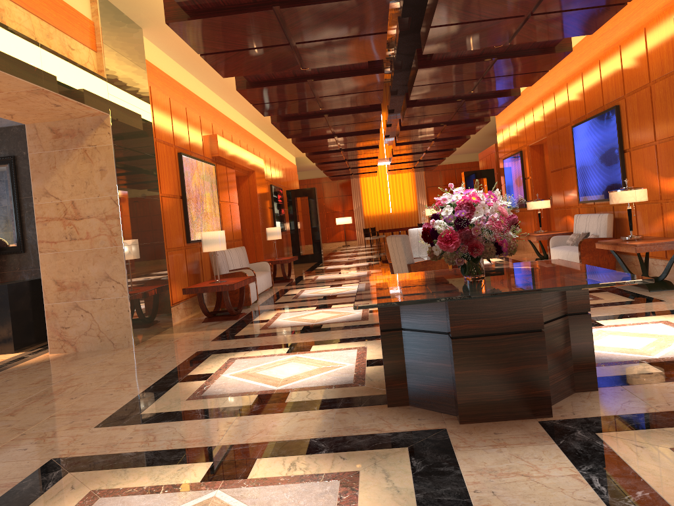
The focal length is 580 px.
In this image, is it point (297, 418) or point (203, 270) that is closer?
point (297, 418)

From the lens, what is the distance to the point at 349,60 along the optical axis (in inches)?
297

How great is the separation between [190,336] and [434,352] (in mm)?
4431

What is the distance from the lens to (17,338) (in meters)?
7.31

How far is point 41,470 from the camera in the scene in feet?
10.6

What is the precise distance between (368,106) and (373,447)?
28.9 feet

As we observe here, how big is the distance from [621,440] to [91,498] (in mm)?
2596

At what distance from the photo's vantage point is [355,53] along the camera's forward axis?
7.22m

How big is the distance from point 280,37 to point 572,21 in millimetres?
3415

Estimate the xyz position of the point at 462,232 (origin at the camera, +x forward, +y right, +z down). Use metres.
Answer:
(3.69, 0.79, 0.02)

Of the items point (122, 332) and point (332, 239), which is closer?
point (122, 332)

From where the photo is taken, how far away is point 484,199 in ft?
12.3

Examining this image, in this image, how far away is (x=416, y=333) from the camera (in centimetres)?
362

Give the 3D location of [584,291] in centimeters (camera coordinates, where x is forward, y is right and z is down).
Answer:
(364, 154, 39)

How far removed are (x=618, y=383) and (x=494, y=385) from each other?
1.03 meters

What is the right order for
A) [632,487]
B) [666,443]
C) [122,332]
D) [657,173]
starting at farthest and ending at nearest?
[657,173]
[122,332]
[666,443]
[632,487]

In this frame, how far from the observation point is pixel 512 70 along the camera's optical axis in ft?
29.4

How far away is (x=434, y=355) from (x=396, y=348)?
0.28 meters

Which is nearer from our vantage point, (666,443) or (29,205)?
(666,443)

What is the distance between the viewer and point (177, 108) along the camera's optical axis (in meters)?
9.49

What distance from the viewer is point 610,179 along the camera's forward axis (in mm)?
9415

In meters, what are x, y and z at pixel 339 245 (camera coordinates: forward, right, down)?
(31.10, 0.16, 0.84)

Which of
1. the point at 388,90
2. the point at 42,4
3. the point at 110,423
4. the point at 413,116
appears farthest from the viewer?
the point at 388,90
